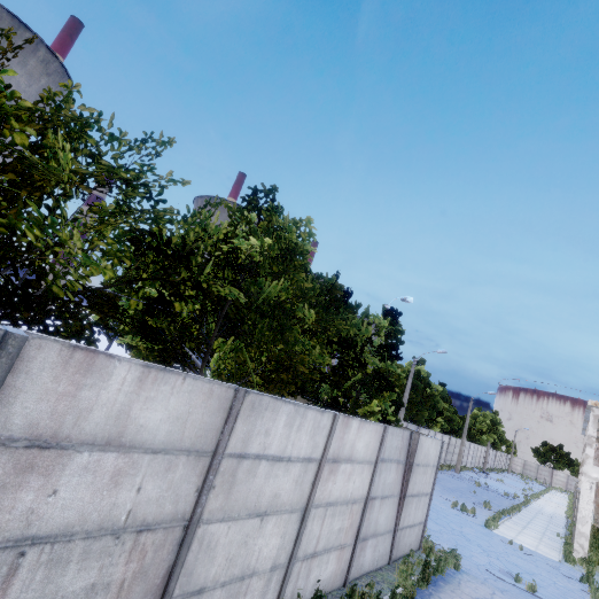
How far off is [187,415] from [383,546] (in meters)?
8.77

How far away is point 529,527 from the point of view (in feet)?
78.6

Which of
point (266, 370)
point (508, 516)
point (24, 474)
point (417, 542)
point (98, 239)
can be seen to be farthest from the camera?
point (508, 516)

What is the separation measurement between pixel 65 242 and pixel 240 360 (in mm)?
3475

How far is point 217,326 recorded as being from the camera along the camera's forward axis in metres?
7.96

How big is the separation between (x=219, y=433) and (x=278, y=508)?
2.21 meters

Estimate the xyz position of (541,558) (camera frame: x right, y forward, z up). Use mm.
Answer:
(11391, 17107, -12164)

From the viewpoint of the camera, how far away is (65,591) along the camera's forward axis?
156 inches

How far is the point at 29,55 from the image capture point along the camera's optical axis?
6282 centimetres

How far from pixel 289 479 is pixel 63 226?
535 cm

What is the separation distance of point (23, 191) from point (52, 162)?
685mm

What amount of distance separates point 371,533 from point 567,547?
18.2 m

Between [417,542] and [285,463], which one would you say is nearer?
[285,463]

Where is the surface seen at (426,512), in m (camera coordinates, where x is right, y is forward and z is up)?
(4.53, 13.04, -7.55)

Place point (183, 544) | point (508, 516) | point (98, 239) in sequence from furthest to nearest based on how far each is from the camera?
point (508, 516) > point (98, 239) > point (183, 544)

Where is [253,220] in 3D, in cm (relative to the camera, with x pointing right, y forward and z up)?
(-108, 871, 186)

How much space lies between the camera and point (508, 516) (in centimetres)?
2439

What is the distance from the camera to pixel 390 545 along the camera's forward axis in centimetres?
1086

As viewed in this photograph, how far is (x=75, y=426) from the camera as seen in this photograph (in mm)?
3814

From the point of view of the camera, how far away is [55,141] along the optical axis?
16.4 ft

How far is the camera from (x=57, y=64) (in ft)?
220

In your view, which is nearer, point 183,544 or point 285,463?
point 183,544

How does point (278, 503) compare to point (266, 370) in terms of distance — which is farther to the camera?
point (266, 370)
